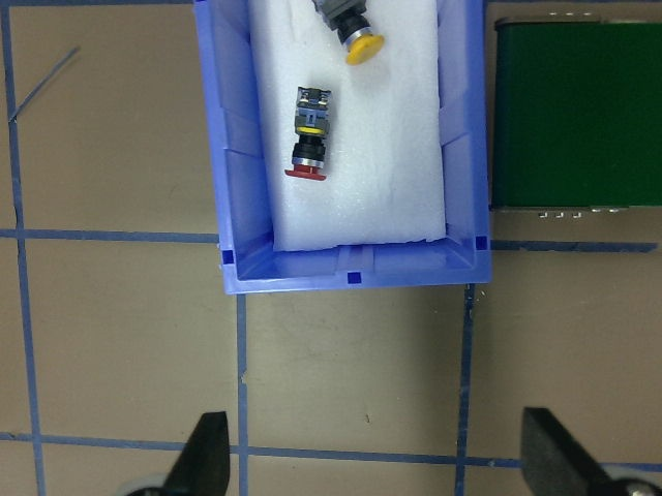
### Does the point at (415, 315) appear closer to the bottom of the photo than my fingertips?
no

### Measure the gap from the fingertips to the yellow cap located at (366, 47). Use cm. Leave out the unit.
34.7

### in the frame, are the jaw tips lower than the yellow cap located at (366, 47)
yes

